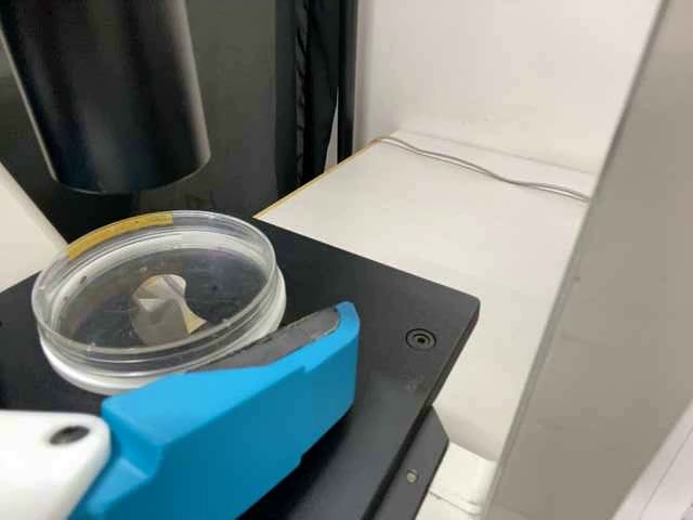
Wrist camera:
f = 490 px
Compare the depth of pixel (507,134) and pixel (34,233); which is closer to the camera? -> pixel (34,233)
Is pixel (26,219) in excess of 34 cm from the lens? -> no
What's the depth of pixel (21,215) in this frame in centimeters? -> 23.9 cm
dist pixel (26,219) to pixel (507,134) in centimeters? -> 64.2 cm
